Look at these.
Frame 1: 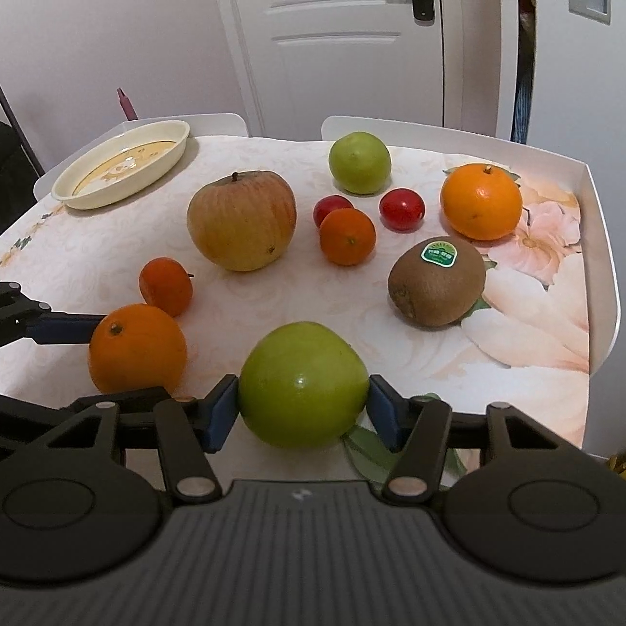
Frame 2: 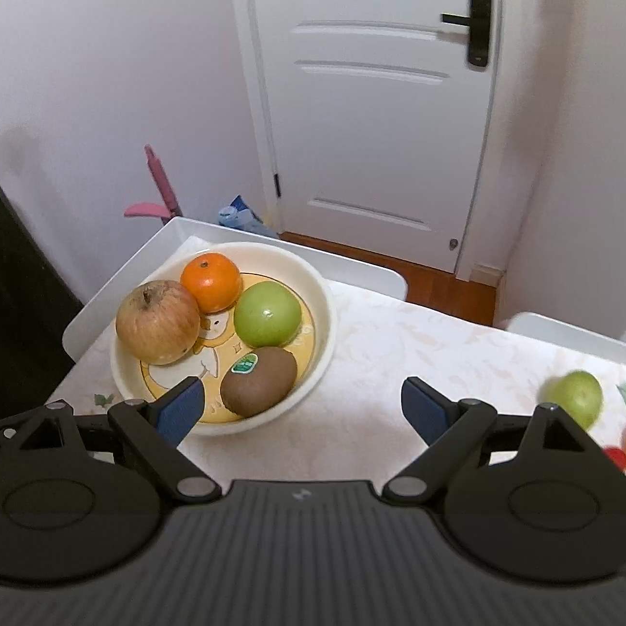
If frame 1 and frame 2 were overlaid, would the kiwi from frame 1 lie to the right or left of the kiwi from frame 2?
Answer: right
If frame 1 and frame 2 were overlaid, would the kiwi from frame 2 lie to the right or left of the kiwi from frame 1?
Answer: left
